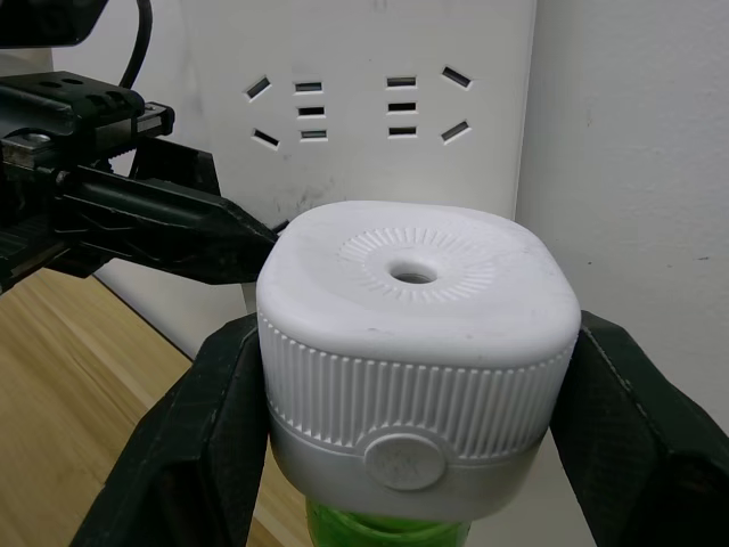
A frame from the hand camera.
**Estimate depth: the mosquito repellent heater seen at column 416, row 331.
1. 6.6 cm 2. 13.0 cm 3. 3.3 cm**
1. 6.6 cm

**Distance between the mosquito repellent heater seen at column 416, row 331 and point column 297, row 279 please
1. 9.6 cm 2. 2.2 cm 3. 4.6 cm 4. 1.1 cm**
2. 2.2 cm

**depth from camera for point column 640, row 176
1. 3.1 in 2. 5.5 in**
2. 5.5 in

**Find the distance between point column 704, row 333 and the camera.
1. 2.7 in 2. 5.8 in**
2. 5.8 in

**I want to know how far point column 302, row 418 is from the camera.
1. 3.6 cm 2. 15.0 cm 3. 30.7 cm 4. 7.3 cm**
4. 7.3 cm

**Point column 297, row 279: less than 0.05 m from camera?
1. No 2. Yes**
1. No

